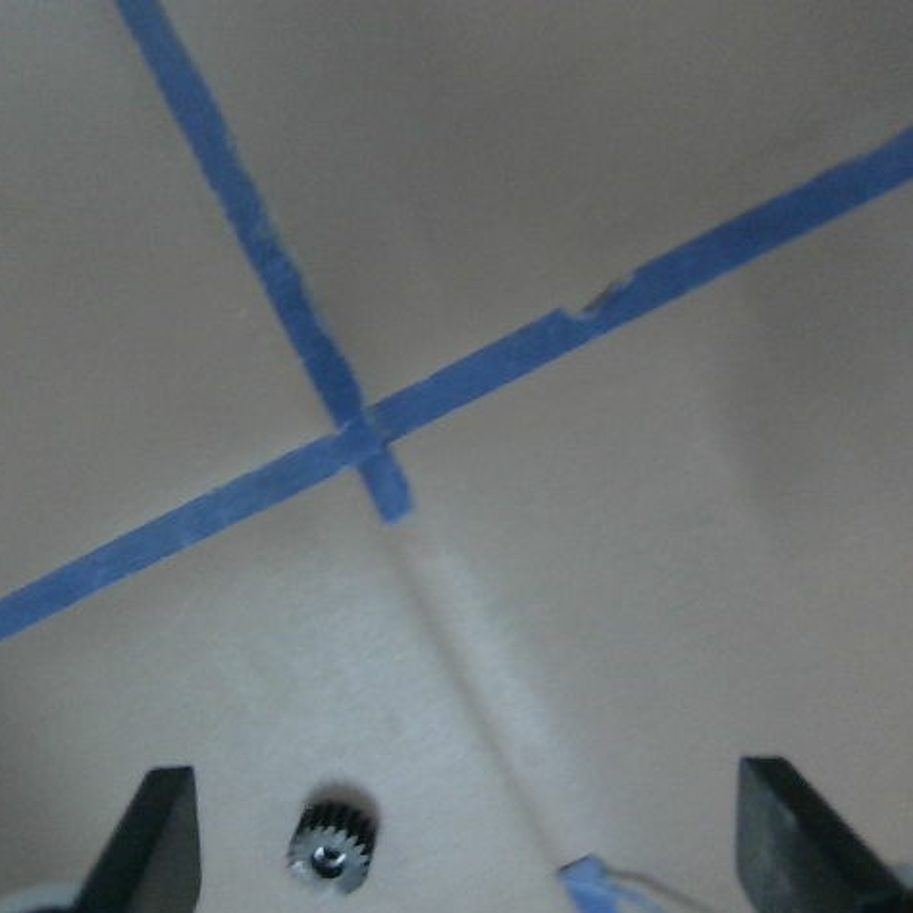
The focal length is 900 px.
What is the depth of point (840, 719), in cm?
21.6
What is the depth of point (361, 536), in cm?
22.1
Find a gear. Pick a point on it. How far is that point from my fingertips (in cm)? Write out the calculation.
Where the fingertips would meet: at (460, 784), depth: about 16.0 cm
Gear: at (334, 842), depth: about 23.2 cm
Ahead = object depth - fingertip depth = 23.2 - 16.0 = 7.2 cm
Right of the fingertips: about -2.8 cm
Down from the fingertips: about 4.1 cm
Straight-line distance = sqrt(ahead^2 + right^2 + down^2) = sqrt(7.2^2 + (-2.8)^2 + 4.1^2) = 8.7 cm
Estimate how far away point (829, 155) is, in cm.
19.0
